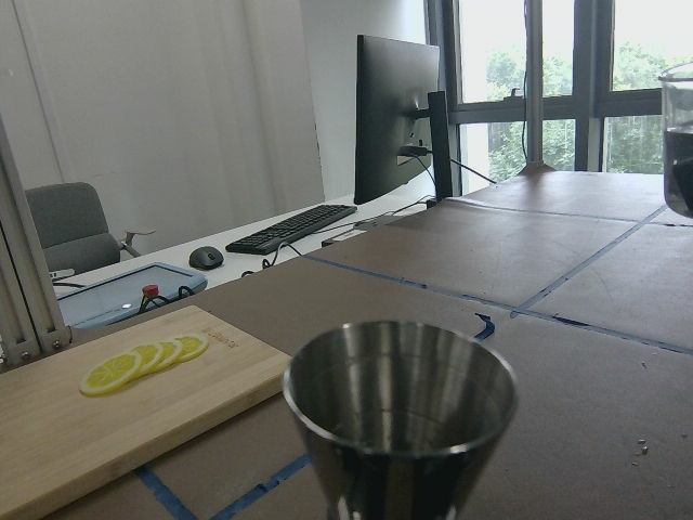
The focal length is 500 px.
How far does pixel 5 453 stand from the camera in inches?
15.20

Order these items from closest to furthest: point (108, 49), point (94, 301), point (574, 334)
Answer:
1. point (574, 334)
2. point (94, 301)
3. point (108, 49)

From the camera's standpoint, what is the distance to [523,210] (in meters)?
0.97

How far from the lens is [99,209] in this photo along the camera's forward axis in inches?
88.89

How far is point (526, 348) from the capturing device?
48.6 cm

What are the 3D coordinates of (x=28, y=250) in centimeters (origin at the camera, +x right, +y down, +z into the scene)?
(-34.7, -1.3, 54.8)

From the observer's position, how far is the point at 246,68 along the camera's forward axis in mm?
2542

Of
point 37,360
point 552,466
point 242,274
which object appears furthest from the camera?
point 242,274

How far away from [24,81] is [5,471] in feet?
7.50

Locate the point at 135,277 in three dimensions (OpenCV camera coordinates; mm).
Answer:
(-450, 32, 1073)

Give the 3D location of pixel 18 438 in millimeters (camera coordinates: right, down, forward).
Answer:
(-264, 141, 403)

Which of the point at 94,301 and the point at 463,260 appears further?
the point at 94,301

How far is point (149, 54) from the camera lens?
2478mm

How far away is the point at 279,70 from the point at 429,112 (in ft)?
4.82

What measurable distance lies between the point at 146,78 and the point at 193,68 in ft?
0.86

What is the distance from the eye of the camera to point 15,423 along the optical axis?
42.5 cm

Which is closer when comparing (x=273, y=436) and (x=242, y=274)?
(x=273, y=436)

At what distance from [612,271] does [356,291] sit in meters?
0.33

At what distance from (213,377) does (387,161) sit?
0.74 meters

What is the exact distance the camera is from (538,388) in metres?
0.42

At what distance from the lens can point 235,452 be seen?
38.7 centimetres

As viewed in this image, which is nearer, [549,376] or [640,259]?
[549,376]

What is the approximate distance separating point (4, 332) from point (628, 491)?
1.962 ft
